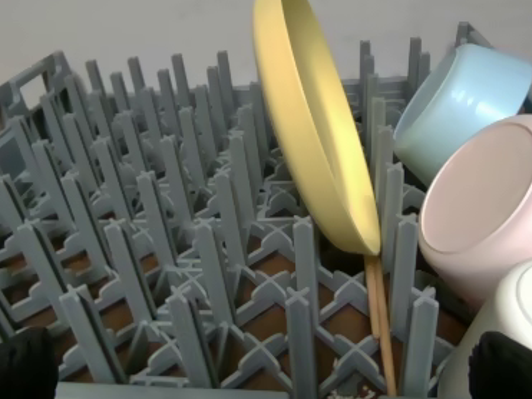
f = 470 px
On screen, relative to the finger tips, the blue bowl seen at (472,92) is higher.
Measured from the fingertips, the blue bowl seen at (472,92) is 27.5 centimeters away.
